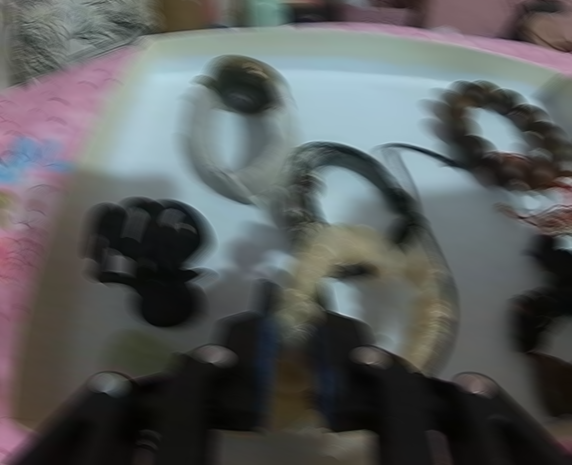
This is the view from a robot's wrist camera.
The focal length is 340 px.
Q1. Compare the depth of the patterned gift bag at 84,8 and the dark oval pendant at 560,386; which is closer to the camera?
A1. The dark oval pendant is nearer.

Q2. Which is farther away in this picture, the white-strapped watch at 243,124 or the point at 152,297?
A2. The white-strapped watch at 243,124 is deeper.

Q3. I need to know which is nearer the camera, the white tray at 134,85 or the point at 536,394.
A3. the point at 536,394

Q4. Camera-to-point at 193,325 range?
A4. The depth is 139 millimeters.

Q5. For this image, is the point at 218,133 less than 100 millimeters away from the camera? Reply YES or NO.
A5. NO

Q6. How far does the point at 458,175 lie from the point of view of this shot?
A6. The depth is 175 millimeters.

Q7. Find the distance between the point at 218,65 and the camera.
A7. Estimated at 164 millimeters.

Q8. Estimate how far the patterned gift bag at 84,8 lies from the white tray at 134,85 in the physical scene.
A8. It's about 341 millimeters.

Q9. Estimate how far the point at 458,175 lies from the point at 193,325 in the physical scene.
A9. Straight line: 158 millimeters.

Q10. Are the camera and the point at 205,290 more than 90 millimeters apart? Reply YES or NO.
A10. YES

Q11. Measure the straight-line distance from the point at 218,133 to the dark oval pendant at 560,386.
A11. Straight line: 226 millimeters.

